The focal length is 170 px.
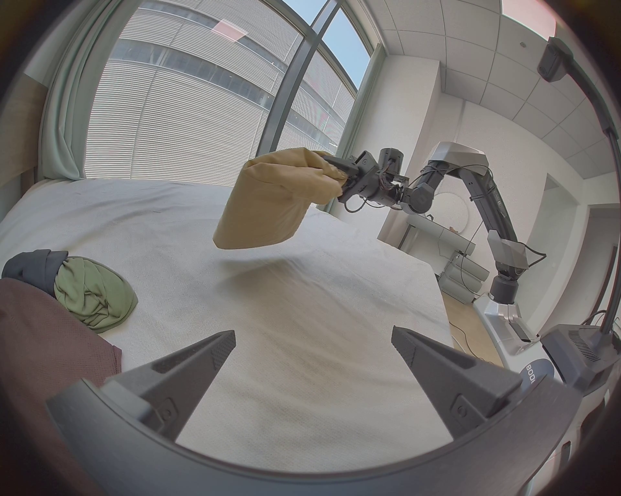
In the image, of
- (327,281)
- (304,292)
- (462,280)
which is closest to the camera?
(304,292)

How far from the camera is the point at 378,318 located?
0.329 metres

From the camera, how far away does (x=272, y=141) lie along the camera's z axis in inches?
49.11

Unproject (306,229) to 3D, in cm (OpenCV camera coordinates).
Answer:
(-2.0, -8.4, 73.0)

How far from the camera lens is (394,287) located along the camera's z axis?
49.2 cm

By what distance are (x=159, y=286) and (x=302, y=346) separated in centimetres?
23.7

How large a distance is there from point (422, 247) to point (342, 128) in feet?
6.709

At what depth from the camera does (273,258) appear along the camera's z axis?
1.339ft

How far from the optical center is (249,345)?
0.190 meters

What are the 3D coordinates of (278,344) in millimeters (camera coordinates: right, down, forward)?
(-43, 132, 208)

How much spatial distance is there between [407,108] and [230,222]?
243.0 cm

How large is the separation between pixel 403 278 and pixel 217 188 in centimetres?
113.4

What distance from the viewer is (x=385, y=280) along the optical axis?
1.715ft

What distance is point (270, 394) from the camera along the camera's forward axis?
14.3 cm

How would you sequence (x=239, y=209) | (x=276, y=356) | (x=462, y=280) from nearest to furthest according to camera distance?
(x=276, y=356) < (x=239, y=209) < (x=462, y=280)

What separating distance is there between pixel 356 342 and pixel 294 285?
163 mm

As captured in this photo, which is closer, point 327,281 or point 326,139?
point 327,281

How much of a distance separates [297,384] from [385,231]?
7.566ft

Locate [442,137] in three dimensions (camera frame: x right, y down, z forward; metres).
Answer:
(1.947, -1.637, 1.765)

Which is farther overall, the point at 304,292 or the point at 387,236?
the point at 387,236

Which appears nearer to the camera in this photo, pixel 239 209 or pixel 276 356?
pixel 276 356

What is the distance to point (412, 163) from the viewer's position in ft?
5.789

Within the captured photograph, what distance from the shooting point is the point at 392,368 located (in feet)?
0.711
